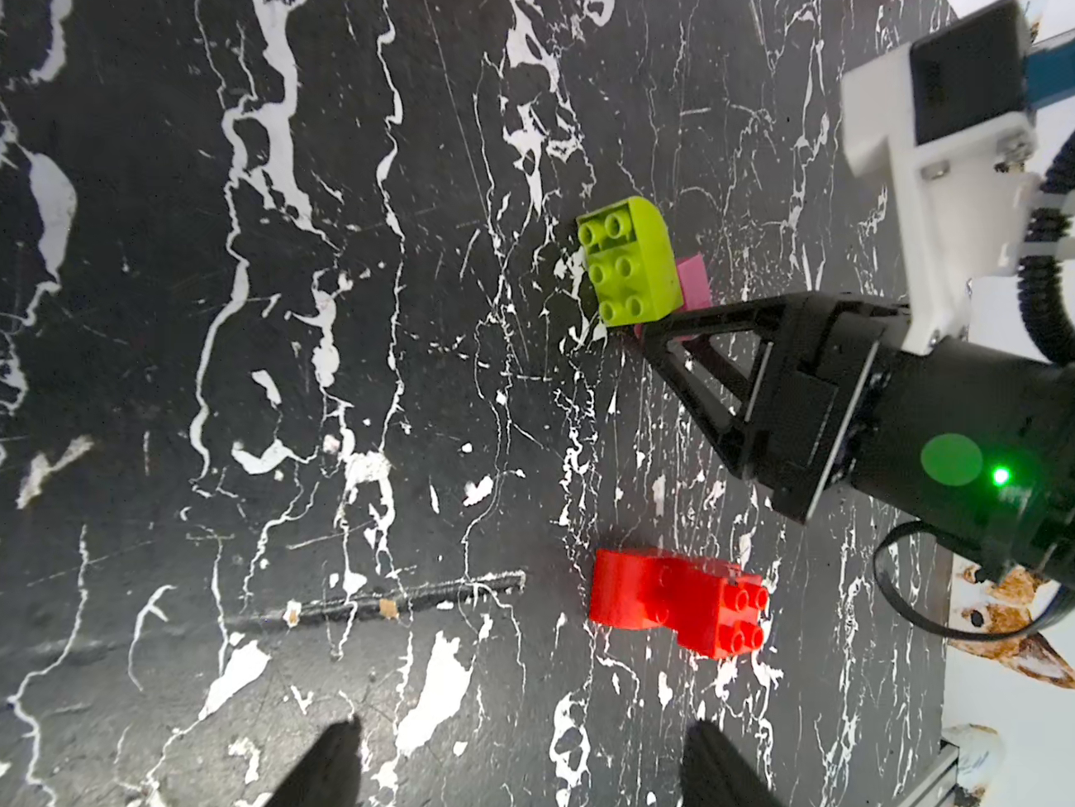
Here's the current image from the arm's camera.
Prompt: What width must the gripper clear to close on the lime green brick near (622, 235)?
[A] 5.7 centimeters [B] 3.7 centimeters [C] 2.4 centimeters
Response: B

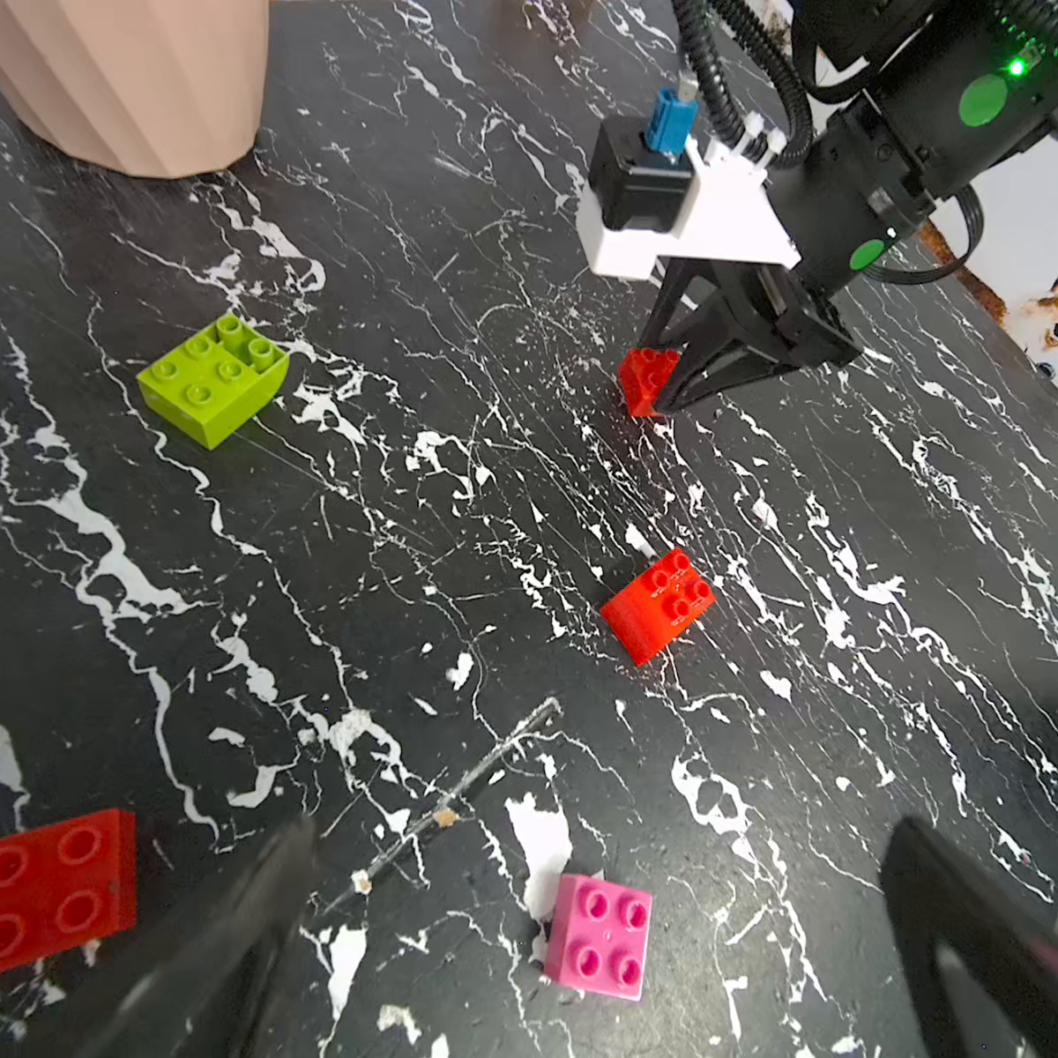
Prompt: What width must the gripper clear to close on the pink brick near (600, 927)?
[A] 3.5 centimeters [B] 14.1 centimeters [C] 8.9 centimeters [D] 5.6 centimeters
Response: A

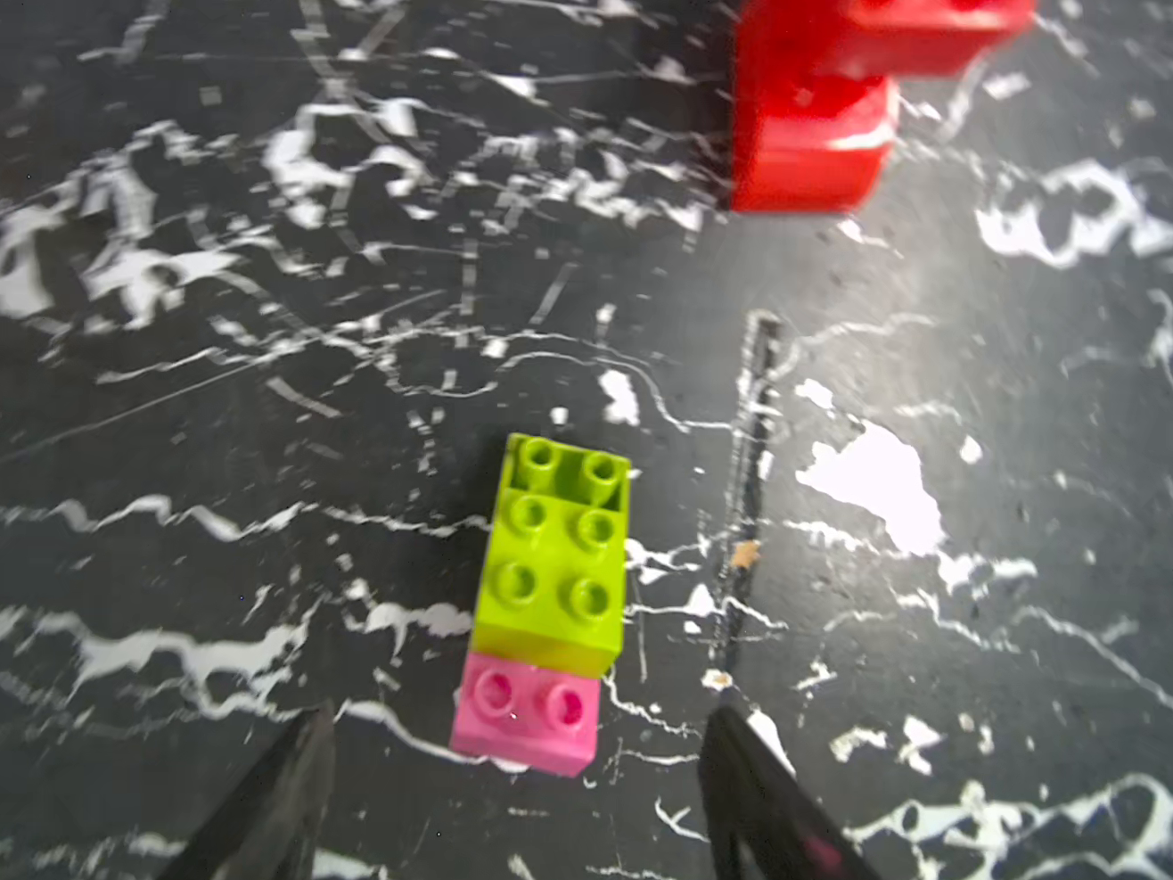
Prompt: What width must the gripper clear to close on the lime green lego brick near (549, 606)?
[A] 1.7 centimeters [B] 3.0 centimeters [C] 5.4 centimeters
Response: B

